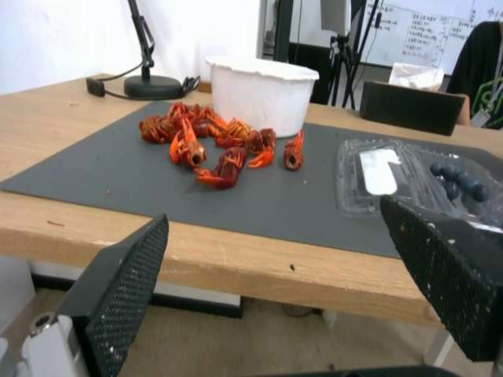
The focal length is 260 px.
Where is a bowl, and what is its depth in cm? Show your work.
Location: (262, 97)
Edges: (210, 75), (307, 107)
Apparent span = √((307 − 210)² + (107 − 75)²) = 102 px
True span ≈ 18.6 cm
Depth = focal length × true span / apparent span = 260 × 18.6 / 102 = 47.4 cm
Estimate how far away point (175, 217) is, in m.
0.258
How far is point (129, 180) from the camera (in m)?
0.307
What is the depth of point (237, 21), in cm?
70.8
